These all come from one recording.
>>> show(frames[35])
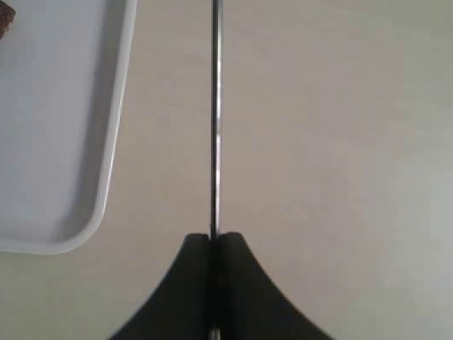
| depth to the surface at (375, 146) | 11 in |
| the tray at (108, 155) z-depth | 10 in |
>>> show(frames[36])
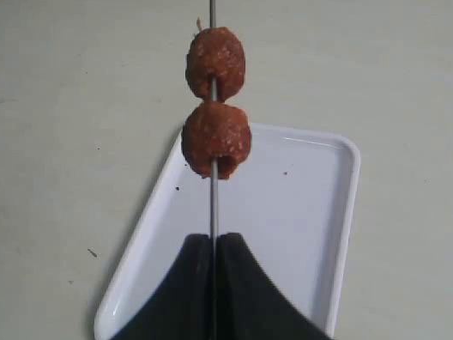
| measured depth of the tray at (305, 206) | 16 in |
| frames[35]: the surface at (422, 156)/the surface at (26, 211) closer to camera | The surface at (26, 211) |
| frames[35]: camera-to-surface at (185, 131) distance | 10 in |
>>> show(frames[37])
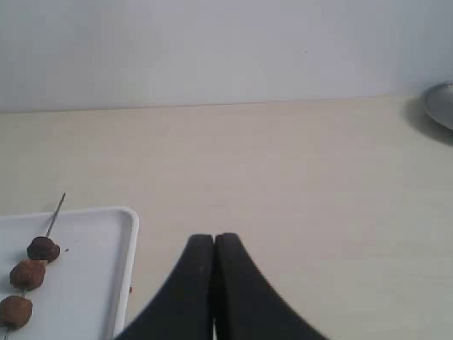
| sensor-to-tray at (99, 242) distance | 16 in |
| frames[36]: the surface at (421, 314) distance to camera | 13 in |
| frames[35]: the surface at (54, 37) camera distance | 10 in |
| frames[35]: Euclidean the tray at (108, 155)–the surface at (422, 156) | 8 in |
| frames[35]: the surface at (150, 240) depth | 10 in |
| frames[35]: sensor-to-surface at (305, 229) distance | 11 in |
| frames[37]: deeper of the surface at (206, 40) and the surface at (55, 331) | The surface at (206, 40) |
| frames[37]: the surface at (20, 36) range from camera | 25 in |
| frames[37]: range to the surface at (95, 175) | 20 in |
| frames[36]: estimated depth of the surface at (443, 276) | 14 in |
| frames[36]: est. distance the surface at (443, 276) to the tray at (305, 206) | 5 in |
